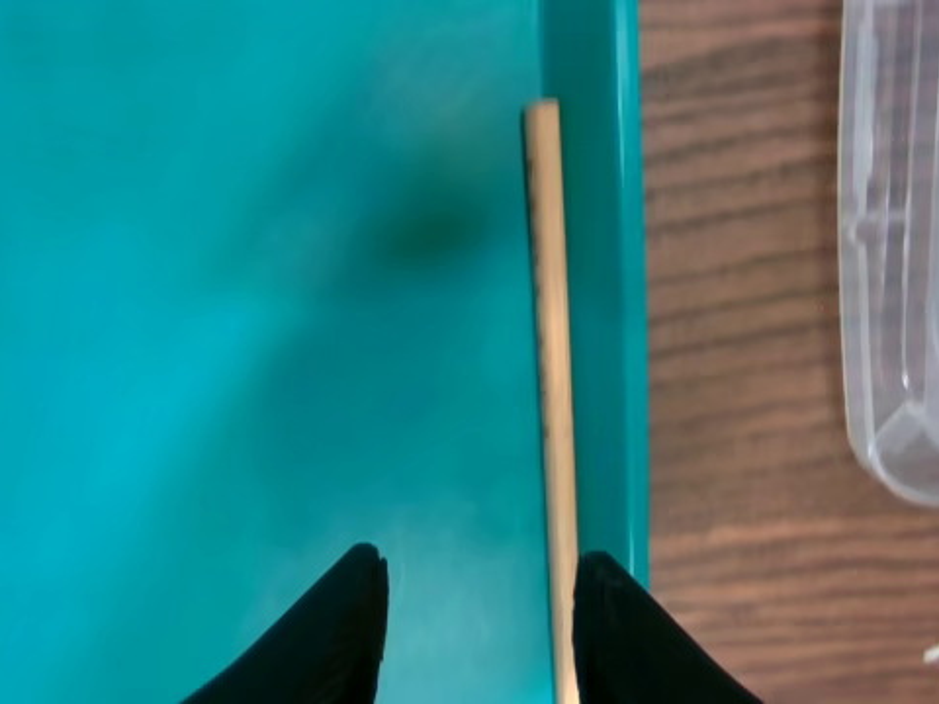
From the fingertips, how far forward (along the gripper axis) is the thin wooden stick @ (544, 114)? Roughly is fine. ~7 centimeters
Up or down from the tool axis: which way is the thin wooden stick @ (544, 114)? up
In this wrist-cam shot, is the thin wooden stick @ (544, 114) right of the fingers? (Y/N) Y
